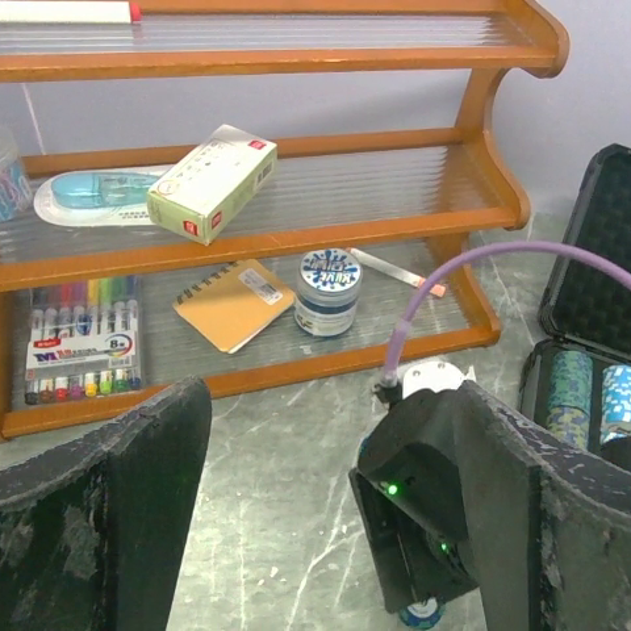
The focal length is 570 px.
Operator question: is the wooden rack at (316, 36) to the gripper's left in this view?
yep

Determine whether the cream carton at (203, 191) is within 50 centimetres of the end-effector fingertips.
yep

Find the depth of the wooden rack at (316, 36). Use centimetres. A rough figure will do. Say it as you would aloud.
forty-two centimetres

